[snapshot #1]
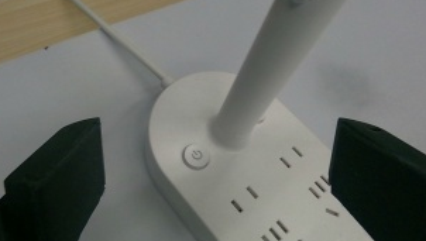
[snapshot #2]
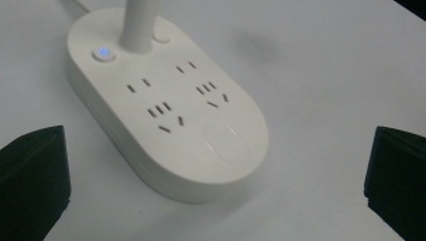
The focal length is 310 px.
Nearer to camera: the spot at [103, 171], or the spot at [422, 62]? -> The spot at [103, 171].
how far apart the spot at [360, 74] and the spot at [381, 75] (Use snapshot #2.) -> I get 1.4 in.
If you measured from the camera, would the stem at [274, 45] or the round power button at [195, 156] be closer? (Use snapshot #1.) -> The closer one is the stem.
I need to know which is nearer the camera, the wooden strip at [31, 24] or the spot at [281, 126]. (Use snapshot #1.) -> Should be the spot at [281, 126].
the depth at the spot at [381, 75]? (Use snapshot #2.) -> Approximately 15.1 in.
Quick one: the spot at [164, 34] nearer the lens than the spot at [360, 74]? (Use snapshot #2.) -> Yes
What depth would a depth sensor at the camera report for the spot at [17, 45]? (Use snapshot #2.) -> Estimated at 9.0 in.
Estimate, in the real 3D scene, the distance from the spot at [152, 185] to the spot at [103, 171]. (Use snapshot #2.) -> ~1.3 in
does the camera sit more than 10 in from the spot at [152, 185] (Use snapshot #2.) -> No
